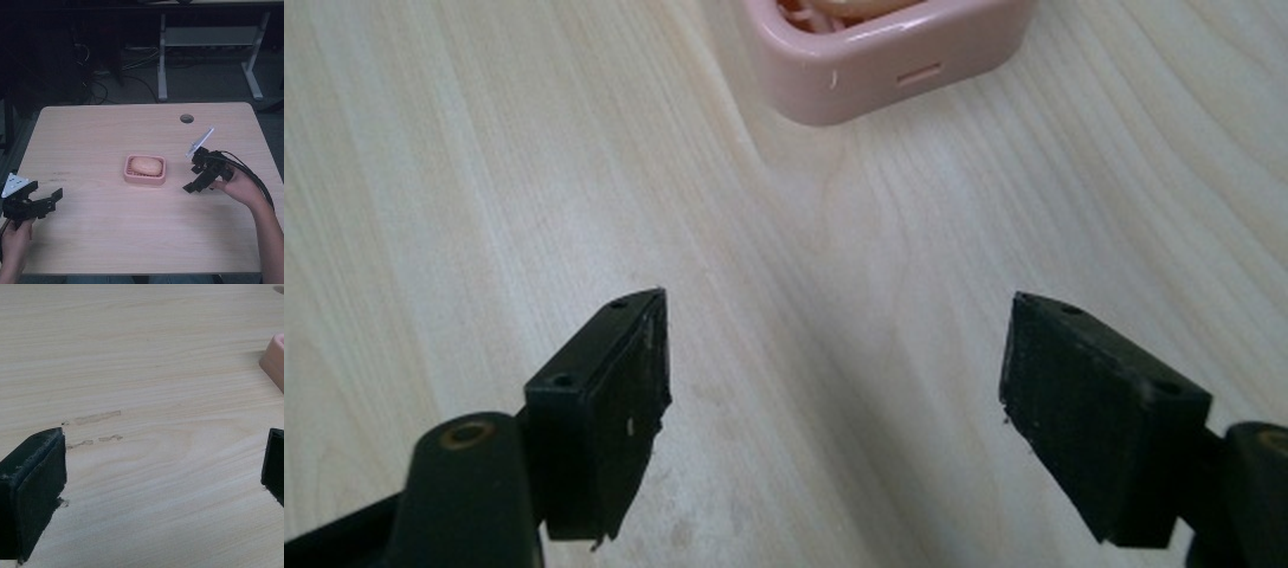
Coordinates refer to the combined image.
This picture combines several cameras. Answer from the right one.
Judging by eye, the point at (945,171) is 15.7 cm from the camera.
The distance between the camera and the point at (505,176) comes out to 16.8 cm.
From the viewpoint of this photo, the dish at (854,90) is 14.7 cm away.
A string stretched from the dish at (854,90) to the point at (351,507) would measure 19.5 cm.
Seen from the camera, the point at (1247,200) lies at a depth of 14.9 cm.
